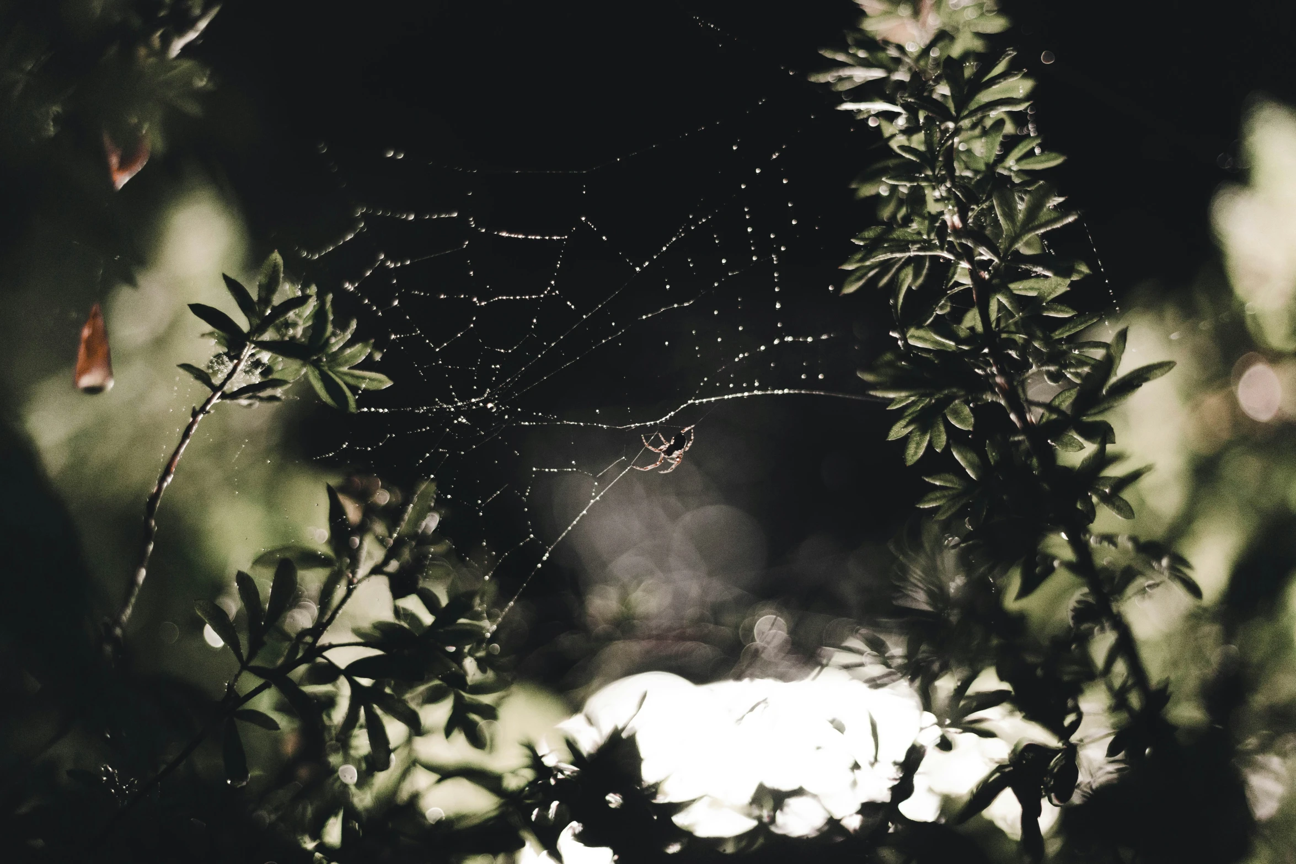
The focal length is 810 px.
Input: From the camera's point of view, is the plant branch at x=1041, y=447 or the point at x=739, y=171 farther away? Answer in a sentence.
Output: The point at x=739, y=171 is deeper.
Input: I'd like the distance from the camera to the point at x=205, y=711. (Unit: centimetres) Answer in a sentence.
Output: That's 20.2 cm.
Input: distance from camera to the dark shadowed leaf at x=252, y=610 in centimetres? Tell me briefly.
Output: Around 19.3 cm.
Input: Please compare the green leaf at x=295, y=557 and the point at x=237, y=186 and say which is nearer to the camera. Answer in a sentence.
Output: The green leaf at x=295, y=557 is closest.
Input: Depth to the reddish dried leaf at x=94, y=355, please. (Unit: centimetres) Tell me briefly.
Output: Depth: 22.0 cm.
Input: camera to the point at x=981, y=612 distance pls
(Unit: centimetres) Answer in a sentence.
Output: It's roughly 19.9 cm from the lens.
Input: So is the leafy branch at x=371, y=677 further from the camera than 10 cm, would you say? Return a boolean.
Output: true
